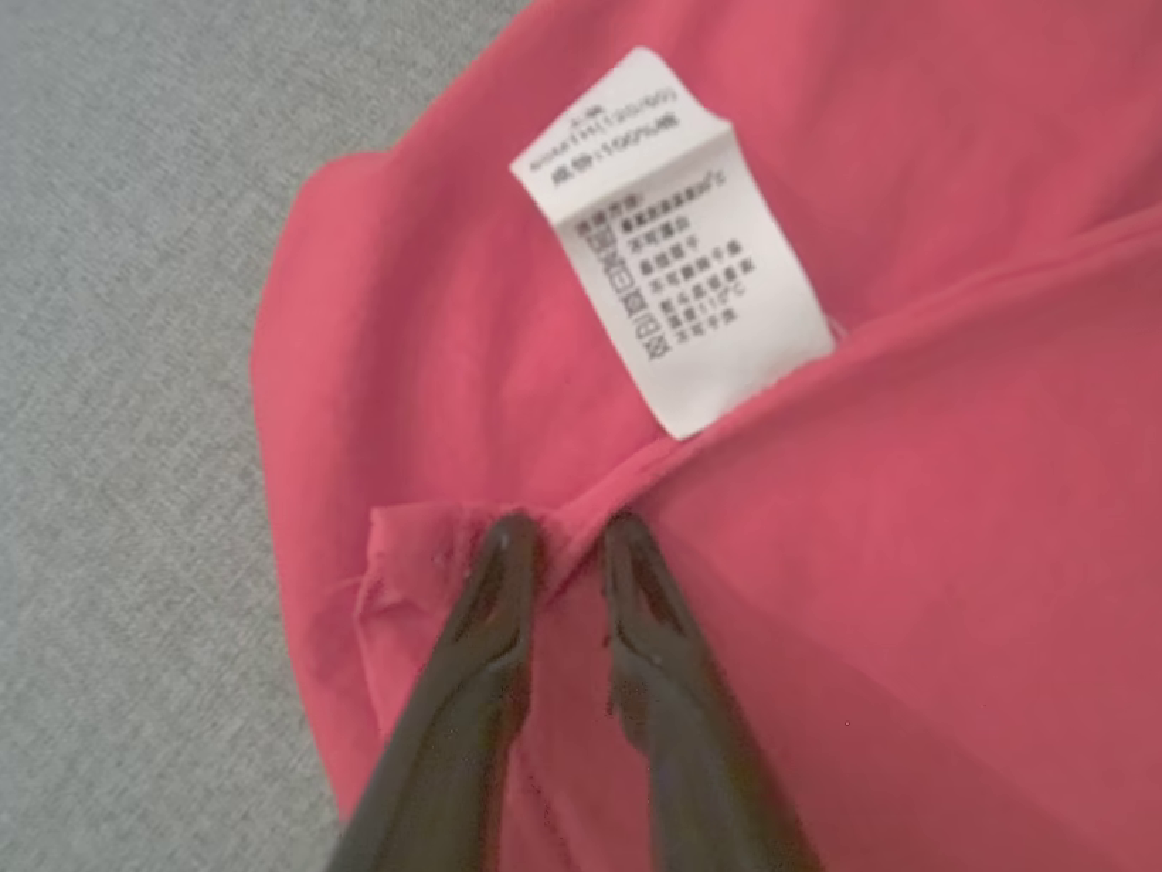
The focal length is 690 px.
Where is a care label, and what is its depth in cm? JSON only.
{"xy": [673, 253], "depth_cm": 9.3}
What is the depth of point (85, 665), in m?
0.122
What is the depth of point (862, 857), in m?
0.093
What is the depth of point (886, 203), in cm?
10.5
